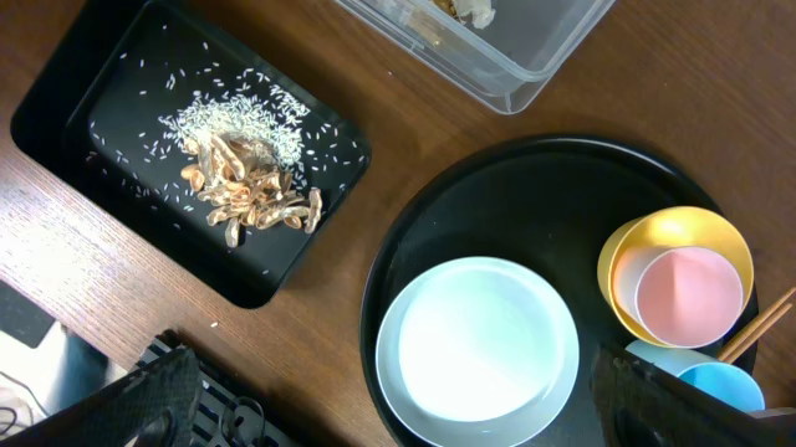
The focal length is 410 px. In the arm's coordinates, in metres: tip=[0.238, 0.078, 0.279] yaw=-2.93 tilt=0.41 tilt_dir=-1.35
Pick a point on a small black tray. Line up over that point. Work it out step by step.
Small black tray: pixel (529, 205)
Going straight down, the gripper lands at: (400, 245)
Offset right in the picture ≈ 0.121 m
Offset up in the picture ≈ 0.039 m
Picture right, in the arm's axes = (cos(yaw), sin(yaw)) = (cos(-2.93), sin(-2.93)) = (-0.978, -0.210)
Picture up, in the arm's axes = (-sin(yaw), cos(yaw)) = (0.210, -0.978)
Move = offset right × picture right + offset up × picture up = 0.121 × (-0.978, -0.210) + 0.039 × (0.210, -0.978) = (-0.110, -0.064) m
New position = tip + move = (0.238, 0.078) + (-0.110, -0.064) = (0.128, 0.014) m
Length of the move = √((-0.110)² + (-0.064)²) = 0.127 m
Lined up to begin with (within 0.02 m)? 0.127 ≥ 0.02, so no
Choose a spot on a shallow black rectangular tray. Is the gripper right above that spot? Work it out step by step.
Shallow black rectangular tray: pixel (83, 117)
Going straight down, the gripper lands at: (400, 245)
Offset right in the picture ≈ -0.303 m
Offset up in the picture ≈ 0.120 m
Picture right, in the arm's axes = (cos(yaw), sin(yaw)) = (cos(-2.93), sin(-2.93)) = (-0.978, -0.210)
Picture up, in the arm's axes = (-sin(yaw), cos(yaw)) = (0.210, -0.978)
Move = offset right × picture right + offset up × picture up = -0.303 × (-0.978, -0.210) + 0.120 × (0.210, -0.978) = (0.322, -0.054) m
New position = tip + move = (0.238, 0.078) + (0.322, -0.054) = (0.560, 0.024) m
Length of the move = √(0.322² + (-0.054)²) = 0.326 m
Lined up (within 0.02 m)? 0.326 ≥ 0.02, so no
